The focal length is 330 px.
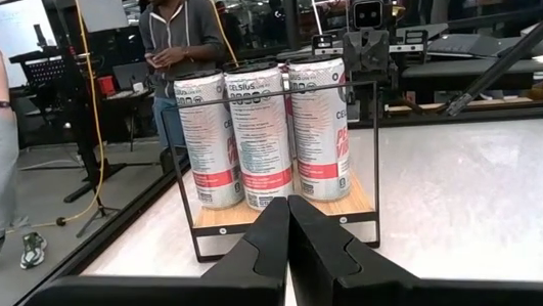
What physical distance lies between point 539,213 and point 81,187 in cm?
317.4

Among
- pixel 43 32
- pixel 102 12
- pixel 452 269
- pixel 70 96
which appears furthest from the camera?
pixel 102 12

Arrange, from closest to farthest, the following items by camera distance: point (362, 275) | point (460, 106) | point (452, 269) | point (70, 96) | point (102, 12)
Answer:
point (362, 275), point (452, 269), point (460, 106), point (70, 96), point (102, 12)

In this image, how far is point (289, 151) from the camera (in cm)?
35.8

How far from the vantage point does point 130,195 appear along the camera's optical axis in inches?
104.10

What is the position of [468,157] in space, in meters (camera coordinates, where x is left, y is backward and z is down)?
(-0.308, -0.534, 0.006)

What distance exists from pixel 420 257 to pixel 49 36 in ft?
8.306

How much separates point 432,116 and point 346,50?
27.8 centimetres

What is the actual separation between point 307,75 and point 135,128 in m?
3.792

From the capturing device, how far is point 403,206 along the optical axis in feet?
1.408

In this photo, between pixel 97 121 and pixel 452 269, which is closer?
pixel 452 269

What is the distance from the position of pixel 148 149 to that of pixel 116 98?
1511 millimetres

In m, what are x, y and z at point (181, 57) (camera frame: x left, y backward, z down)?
(0.501, -1.805, -0.528)

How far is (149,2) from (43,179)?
8.173ft

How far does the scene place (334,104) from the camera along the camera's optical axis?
33.4 cm

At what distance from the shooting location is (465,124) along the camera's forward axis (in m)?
0.671

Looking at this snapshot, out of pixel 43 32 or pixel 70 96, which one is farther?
pixel 70 96

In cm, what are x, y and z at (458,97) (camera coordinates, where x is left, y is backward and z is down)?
(-37.2, -67.8, -11.0)

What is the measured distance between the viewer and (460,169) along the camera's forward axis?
50.1cm

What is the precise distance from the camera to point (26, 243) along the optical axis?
196.4cm

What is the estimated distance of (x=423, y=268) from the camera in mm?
325

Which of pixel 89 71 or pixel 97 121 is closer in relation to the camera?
pixel 89 71

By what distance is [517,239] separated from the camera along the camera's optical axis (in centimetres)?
34.7
